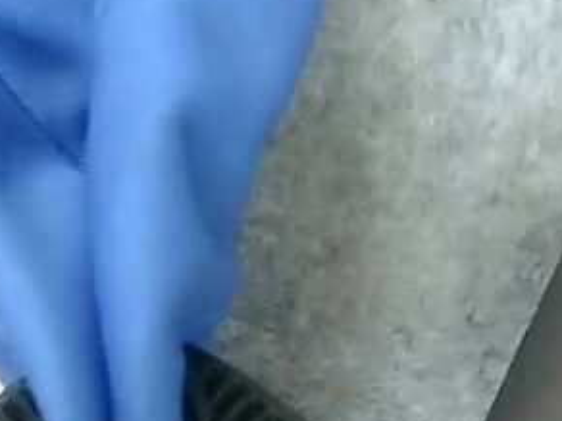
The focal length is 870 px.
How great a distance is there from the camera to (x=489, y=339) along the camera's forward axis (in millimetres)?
179

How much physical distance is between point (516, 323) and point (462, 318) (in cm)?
1.1

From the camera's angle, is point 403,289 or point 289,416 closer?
point 289,416

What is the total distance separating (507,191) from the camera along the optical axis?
17.7 cm

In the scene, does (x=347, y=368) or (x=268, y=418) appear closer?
(x=268, y=418)

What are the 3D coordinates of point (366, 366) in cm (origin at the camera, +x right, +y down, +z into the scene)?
(1.7, 3.2, 17.8)

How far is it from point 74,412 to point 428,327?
0.085 meters

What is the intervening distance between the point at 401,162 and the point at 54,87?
6.8 cm

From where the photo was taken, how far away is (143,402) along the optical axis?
4.74 inches

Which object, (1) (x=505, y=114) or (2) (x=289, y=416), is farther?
(1) (x=505, y=114)

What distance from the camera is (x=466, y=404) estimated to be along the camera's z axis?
0.591 feet

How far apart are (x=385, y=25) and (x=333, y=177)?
30 mm

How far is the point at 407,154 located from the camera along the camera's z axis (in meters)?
0.175

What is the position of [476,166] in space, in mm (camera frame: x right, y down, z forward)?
(38, -8, 176)

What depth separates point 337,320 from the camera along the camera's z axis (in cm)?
17.6

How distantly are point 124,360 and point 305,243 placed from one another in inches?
2.42

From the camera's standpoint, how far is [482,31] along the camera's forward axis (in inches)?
6.84

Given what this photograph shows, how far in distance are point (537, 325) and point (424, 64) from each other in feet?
0.185

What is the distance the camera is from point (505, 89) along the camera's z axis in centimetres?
17.5

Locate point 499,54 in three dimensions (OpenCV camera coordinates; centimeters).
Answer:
(4.1, -3.0, 17.4)

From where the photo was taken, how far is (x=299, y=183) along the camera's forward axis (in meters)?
0.173
